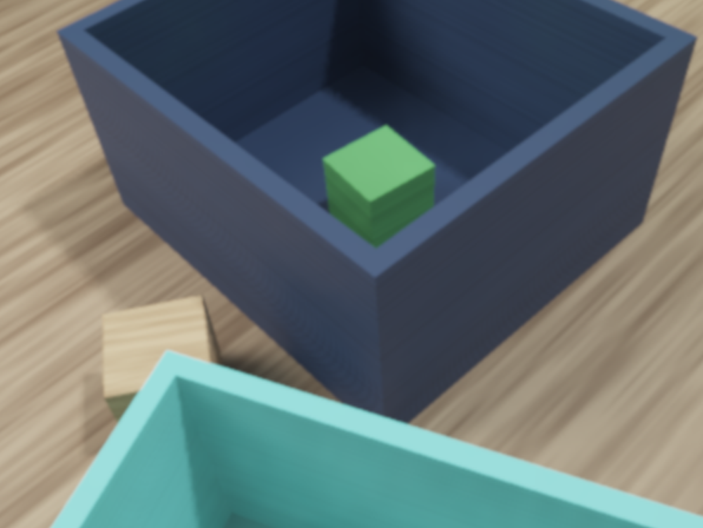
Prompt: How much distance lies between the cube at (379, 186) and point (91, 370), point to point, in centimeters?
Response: My estimate is 10.8 cm.

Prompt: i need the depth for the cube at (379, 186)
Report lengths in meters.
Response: It's about 0.265 m away.

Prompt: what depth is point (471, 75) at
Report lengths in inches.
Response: About 12.0 in.

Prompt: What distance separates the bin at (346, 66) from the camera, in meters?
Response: It's roughly 0.347 m from the lens.

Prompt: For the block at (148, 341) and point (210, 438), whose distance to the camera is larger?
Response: It would be the block at (148, 341).

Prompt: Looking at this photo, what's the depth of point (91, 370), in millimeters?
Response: About 261 mm from the camera.

